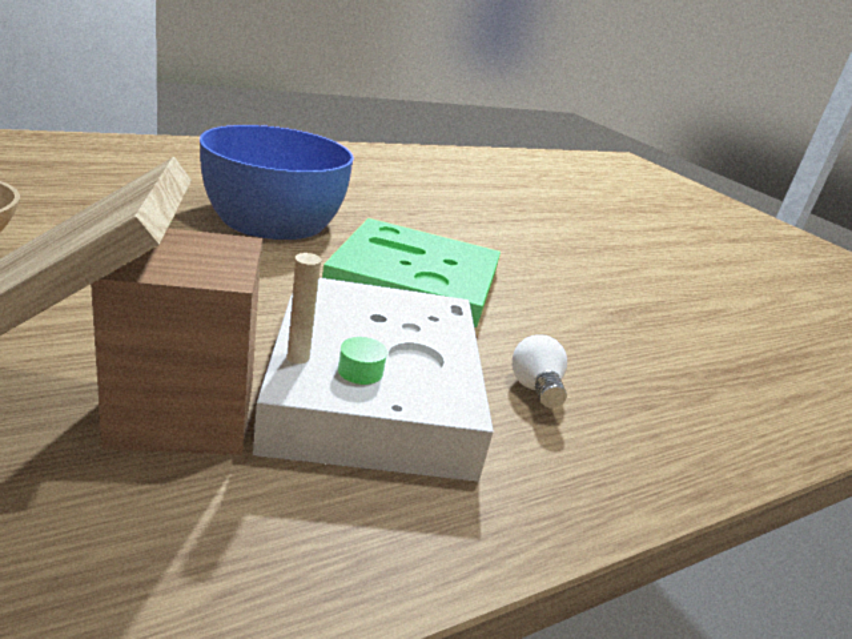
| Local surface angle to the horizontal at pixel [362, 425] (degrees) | 90° |
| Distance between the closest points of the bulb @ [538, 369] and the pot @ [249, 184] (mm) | 220 mm |
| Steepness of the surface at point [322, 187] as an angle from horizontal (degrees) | 88° |
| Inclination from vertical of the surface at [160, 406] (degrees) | 0° |
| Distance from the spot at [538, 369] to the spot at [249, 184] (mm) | 275 mm |
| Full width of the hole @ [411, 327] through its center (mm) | 12 mm |
